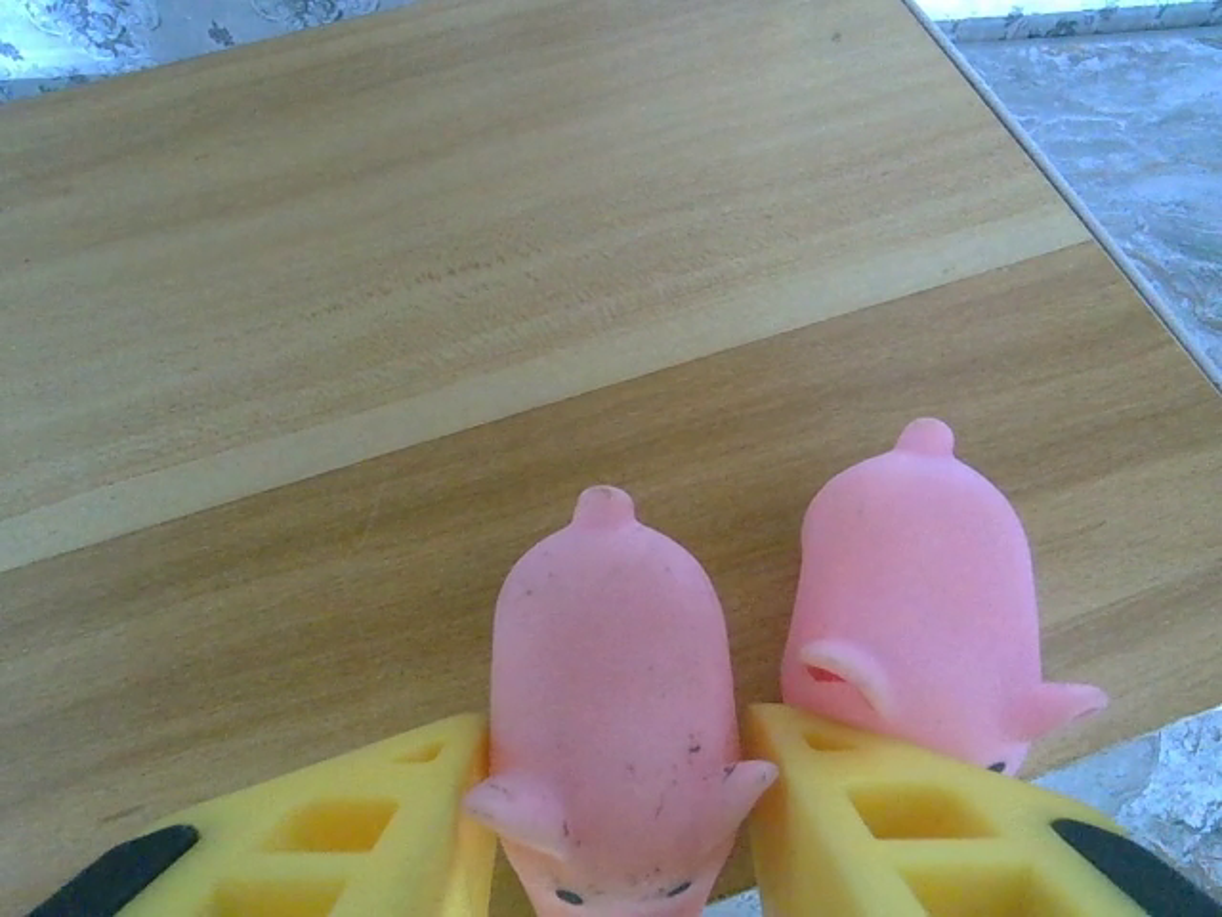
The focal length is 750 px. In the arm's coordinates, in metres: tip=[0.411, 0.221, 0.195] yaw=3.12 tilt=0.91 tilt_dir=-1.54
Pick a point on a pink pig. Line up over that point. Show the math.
Pink pig: pixel (608, 669)
Where the gripper would land: (622, 741)
Offset right in the image ≈ 0.000 m
Offset up in the image ≈ 0.006 m
Image right, in the arm's axes = (cos(yaw), sin(yaw)) = (cos(3.12), sin(3.12)) = (-1.000, 0.022)
Image up, in the arm's axes = (-sin(yaw), cos(yaw)) = (-0.022, -1.000)
Move = offset right × image right + offset up × image up = 0.000 × (-1.000, 0.022) + 0.006 × (-0.022, -1.000) = (0.000, -0.006) m
Goal = tip + move = (0.411, 0.221) + (0.000, -0.006) = (0.411, 0.215) m
Distance to move = √(0.000² + (-0.006)²) = 0.006 m
Already lined up (within 0.02 m)? 0.006 < 0.02, so yes
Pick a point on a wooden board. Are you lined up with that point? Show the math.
Wooden board: pixel (478, 287)
Where the gripper would land: (622, 741)
Offset right in the image ≈ -0.027 m
Offset up in the image ≈ 0.082 m
Image right, in the arm's axes = (cos(yaw), sin(yaw)) = (cos(3.12), sin(3.12)) = (-1.000, 0.022)
Image up, in the arm's axes = (-sin(yaw), cos(yaw)) = (-0.022, -1.000)
Move = offset right × image right + offset up × image up = -0.027 × (-1.000, 0.022) + 0.082 × (-0.022, -1.000) = (0.025, -0.083) m
Goal = tip + move = (0.411, 0.221) + (0.025, -0.083) = (0.436, 0.138) m
Distance to move = √(0.025² + (-0.083)²) = 0.087 m
Lined up (within 0.02 m)? 0.087 ≥ 0.02, so no
